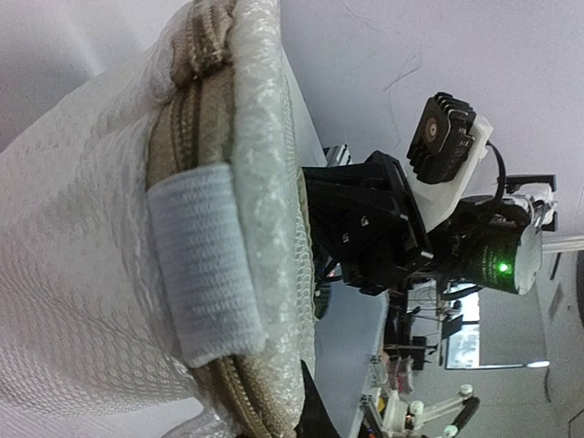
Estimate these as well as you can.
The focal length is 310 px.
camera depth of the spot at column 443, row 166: 17.1cm
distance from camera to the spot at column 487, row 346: 360.1cm
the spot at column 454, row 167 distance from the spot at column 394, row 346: 284.2cm
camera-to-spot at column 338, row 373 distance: 55.8cm
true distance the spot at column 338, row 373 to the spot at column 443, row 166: 51.9cm
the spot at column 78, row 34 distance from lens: 18.2cm
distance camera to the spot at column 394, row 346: 256.3cm
